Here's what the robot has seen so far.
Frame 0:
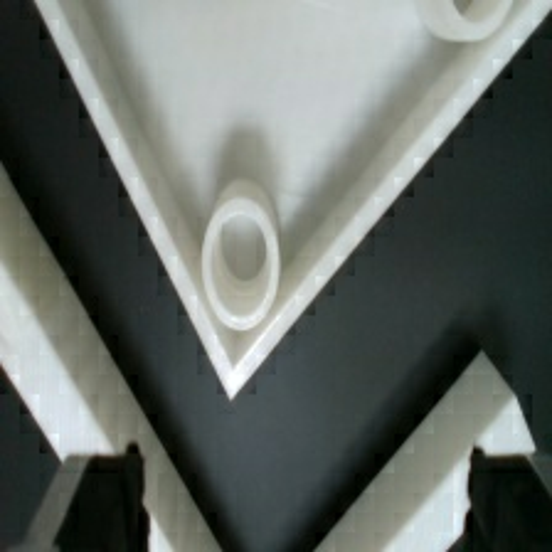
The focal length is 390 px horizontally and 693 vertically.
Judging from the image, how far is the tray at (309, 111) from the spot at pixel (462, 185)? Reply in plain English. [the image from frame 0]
The Euclidean distance from the tray at (309, 111) to the spot at pixel (462, 185) measures 7.7 centimeters.
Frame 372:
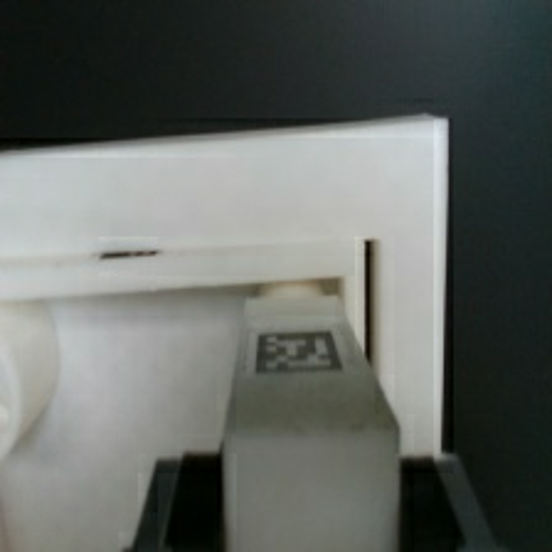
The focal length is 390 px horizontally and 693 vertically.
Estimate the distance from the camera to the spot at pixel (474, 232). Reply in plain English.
The spot at pixel (474, 232) lies at roughly 15.2 centimeters from the camera.
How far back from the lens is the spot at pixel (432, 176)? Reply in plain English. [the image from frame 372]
The spot at pixel (432, 176) appears at a camera distance of 12.4 centimeters.
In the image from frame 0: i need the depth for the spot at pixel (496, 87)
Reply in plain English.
By my estimate, the spot at pixel (496, 87) is 18.1 centimeters from the camera.
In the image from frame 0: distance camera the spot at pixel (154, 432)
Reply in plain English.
The distance from the camera to the spot at pixel (154, 432) comes out to 19.3 centimeters.
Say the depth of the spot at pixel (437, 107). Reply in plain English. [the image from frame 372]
The spot at pixel (437, 107) sits 14.8 centimeters from the camera.
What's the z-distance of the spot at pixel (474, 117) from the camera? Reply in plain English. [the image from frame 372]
The spot at pixel (474, 117) has a depth from the camera of 14.7 centimeters.
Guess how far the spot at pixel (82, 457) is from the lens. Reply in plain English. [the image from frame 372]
The spot at pixel (82, 457) has a depth from the camera of 16.9 centimeters.
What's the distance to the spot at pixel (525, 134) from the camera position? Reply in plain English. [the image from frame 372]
The depth of the spot at pixel (525, 134) is 14.6 centimeters.
